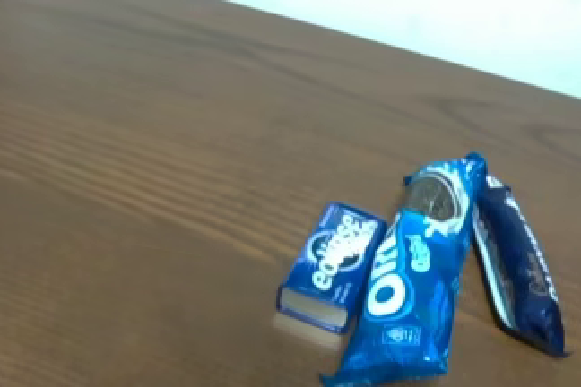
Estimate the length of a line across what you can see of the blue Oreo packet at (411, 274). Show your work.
Actual size ≈ 4.5 cm
Opposite edges: (374, 258), (456, 294)
Size in the image = √((456 − 374)² + (294 − 258)²) = 90 px
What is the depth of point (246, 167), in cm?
40.0
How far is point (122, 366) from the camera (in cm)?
26.8
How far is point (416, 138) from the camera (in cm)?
46.7
